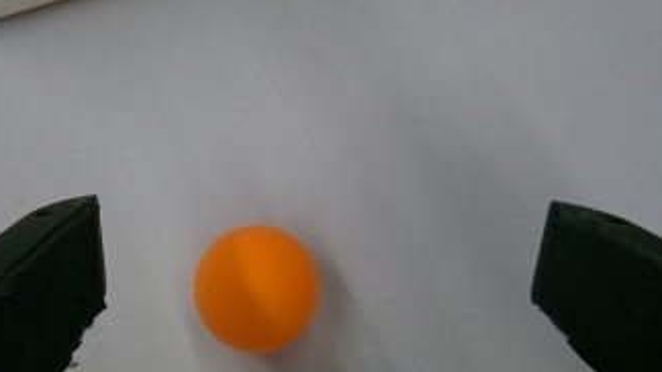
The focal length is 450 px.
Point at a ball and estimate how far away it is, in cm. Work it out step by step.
Location: (256, 289)
Endpoints: (257, 225), (257, 352)
Size in the image = 352 - 225 = 127 px
Real size ≈ 3.9 cm
Distance = focal length × real size / size in the image = 450 × 3.9 / 127 = 13.8 cm
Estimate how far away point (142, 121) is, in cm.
19.4
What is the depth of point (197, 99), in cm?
19.8
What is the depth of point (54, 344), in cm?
6.2
